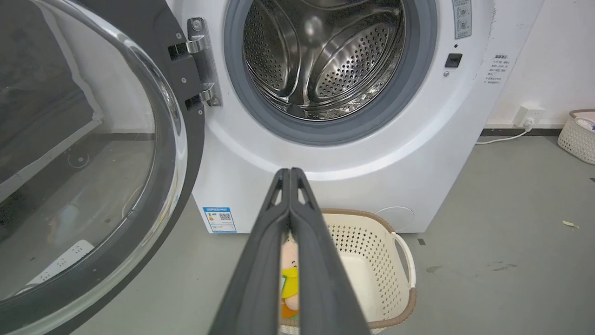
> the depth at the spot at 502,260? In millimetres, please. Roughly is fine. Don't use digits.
Five hundred seventy-nine millimetres.
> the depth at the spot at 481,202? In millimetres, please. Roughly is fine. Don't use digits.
Seven hundred thirty-seven millimetres.
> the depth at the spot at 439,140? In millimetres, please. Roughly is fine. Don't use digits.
Four hundred twenty-nine millimetres.
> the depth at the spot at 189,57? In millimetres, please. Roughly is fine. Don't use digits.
Three hundred twenty-four millimetres.
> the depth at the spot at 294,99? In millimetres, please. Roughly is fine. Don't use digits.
Seven hundred ninety millimetres.
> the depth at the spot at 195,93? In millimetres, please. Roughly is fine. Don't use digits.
Three hundred forty-six millimetres.
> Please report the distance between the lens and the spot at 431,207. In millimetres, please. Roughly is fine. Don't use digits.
Five hundred fifty-two millimetres.
